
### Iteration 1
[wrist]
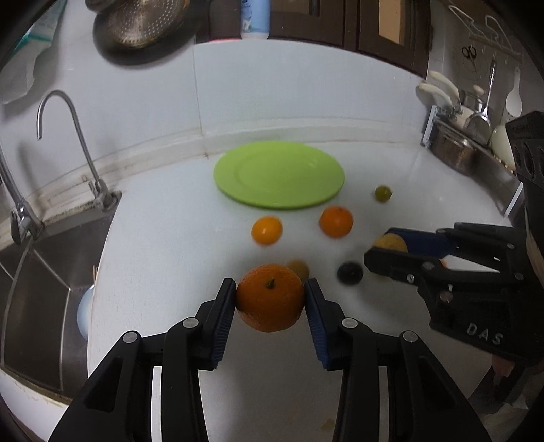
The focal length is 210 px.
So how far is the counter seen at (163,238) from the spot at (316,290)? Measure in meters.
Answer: 0.220 meters
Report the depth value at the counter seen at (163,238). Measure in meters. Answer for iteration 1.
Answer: 0.250 meters
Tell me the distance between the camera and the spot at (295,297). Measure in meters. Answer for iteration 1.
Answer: 0.101 meters

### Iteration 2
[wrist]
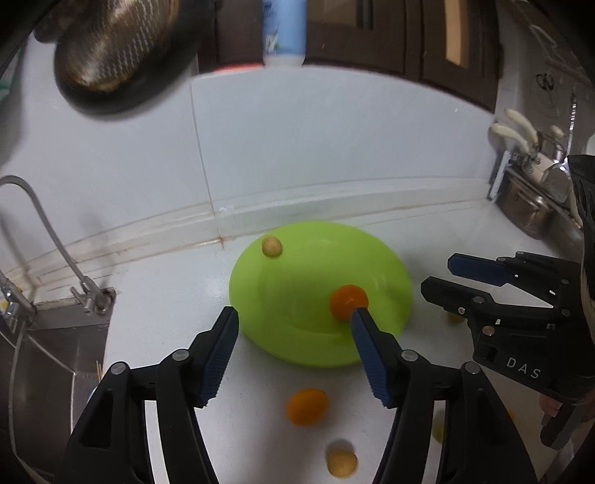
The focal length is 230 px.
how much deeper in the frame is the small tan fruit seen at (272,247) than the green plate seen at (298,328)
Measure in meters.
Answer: 0.076 meters
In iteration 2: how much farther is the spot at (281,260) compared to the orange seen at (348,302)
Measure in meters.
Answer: 0.083 meters

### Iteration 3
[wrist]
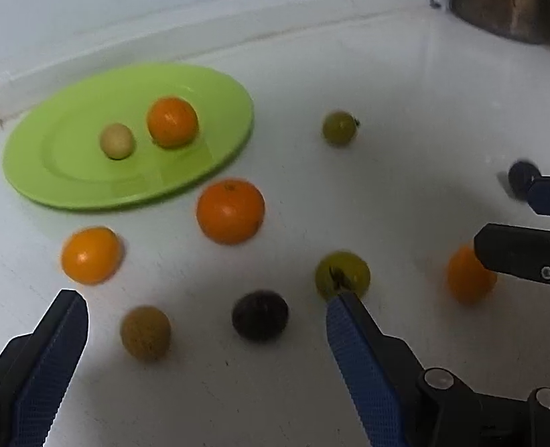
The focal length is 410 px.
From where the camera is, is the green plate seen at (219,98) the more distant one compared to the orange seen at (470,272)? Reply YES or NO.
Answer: YES
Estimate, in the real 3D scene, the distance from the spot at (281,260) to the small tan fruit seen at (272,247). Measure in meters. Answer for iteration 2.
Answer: 0.023 meters
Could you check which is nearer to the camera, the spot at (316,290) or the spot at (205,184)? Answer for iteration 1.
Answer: the spot at (316,290)
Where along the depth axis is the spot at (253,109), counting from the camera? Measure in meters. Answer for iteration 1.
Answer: 0.389 meters
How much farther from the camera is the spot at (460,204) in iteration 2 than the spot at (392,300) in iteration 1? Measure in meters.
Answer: 0.253 meters
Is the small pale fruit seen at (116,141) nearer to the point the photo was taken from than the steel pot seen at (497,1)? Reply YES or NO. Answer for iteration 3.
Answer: YES
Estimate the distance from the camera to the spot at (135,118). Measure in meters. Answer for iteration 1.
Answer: 0.314 meters
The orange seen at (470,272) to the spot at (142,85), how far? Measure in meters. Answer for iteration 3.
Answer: 0.340 meters
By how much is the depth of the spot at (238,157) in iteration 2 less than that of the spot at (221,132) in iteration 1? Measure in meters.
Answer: 0.115 meters
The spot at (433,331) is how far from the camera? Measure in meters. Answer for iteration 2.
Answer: 0.222 meters
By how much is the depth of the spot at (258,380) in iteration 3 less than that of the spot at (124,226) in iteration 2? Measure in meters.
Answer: 0.103 meters
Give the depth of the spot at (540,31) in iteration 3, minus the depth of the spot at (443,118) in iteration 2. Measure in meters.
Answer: 0.204 meters
